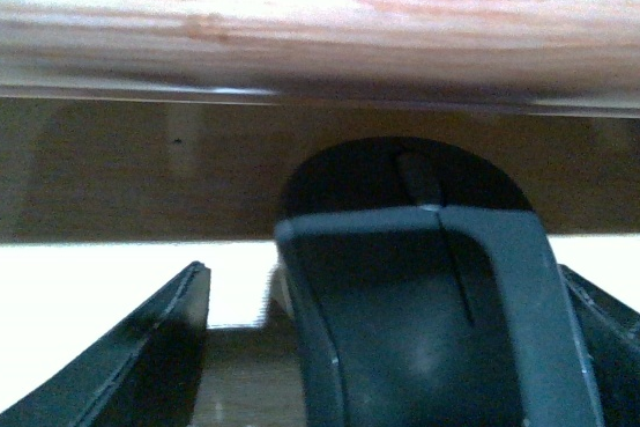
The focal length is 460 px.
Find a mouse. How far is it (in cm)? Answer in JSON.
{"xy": [439, 336], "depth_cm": 7.6}
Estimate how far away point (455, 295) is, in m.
0.080
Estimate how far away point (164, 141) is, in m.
0.118
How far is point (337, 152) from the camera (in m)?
0.108
